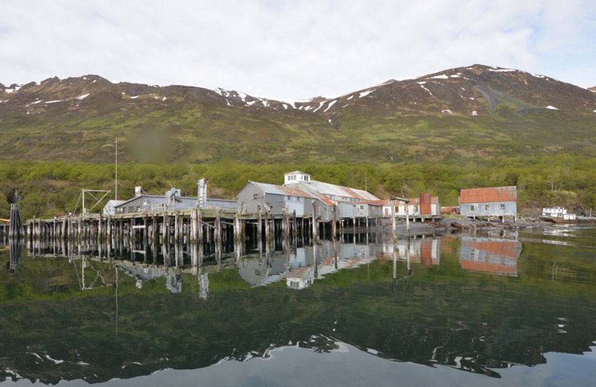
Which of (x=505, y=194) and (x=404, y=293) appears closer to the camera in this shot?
(x=404, y=293)

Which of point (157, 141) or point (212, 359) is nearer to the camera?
point (212, 359)

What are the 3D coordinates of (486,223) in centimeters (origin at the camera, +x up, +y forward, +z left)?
(-482, 5918, -2961)

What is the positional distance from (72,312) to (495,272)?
17.4 metres

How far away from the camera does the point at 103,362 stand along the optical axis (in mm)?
7992

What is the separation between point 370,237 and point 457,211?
122 ft

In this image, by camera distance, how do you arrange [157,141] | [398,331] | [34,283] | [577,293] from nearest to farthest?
[398,331], [577,293], [34,283], [157,141]

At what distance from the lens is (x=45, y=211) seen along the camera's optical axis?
70928mm

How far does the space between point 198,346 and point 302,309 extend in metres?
3.97

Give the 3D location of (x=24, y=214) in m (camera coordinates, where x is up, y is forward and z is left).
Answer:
(-3.95, 69.81, 50.57)

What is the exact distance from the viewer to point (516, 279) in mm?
15814

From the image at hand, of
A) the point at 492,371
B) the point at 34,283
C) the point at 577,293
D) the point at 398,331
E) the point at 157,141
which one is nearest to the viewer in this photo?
the point at 492,371

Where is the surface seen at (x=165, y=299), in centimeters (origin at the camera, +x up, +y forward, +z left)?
(-389, 1374, 485)

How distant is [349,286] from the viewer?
50.8 ft

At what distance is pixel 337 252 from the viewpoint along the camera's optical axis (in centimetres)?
2967

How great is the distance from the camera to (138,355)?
8.29m

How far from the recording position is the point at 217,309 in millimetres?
12063

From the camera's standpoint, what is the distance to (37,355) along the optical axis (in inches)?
329

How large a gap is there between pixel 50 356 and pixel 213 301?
18.1 feet

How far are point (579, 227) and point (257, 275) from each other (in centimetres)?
5768

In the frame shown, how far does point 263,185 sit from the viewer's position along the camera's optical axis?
152 feet

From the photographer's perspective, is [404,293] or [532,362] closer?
[532,362]

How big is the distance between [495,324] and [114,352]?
930 centimetres
